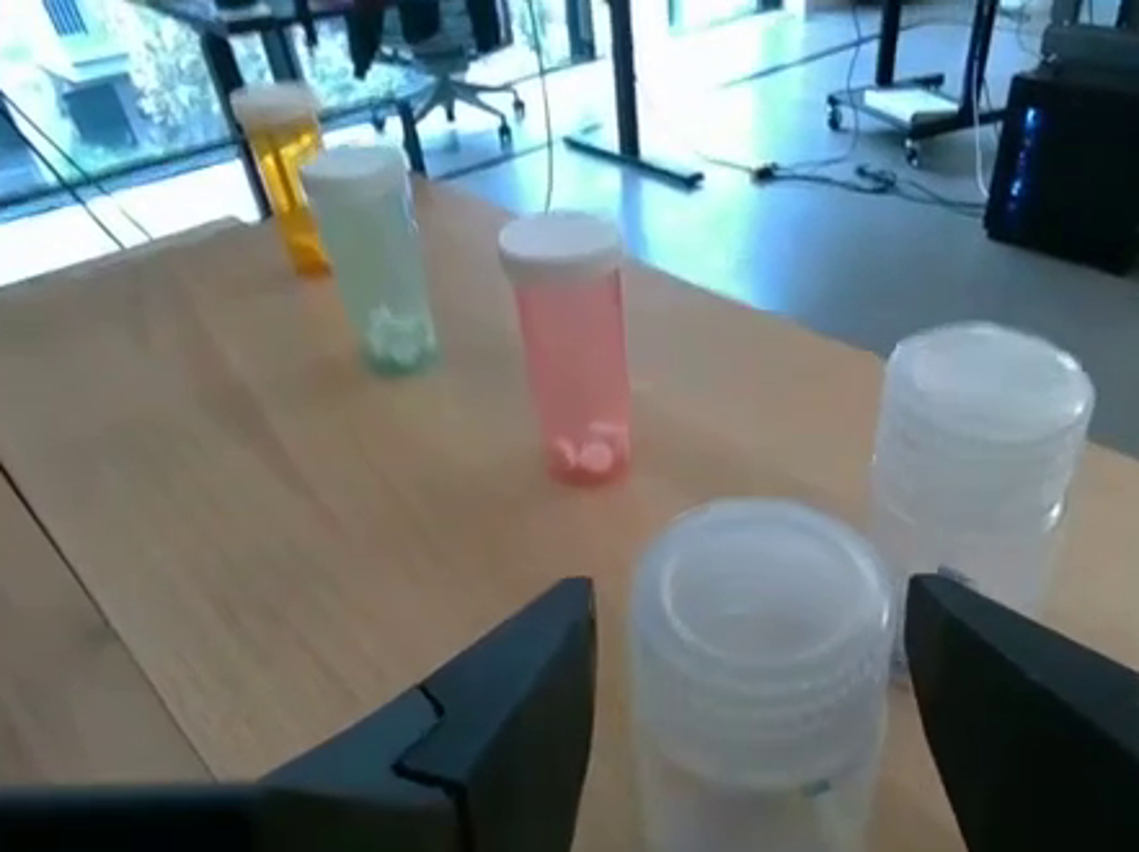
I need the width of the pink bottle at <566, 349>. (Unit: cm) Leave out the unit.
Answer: 2.3
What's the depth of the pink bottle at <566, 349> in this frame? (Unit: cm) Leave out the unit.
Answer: 18.5
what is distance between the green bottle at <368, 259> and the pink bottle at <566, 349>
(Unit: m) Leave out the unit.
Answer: 0.079
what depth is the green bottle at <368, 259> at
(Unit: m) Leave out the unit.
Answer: 0.226
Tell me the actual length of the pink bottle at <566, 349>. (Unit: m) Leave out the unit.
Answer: 0.065
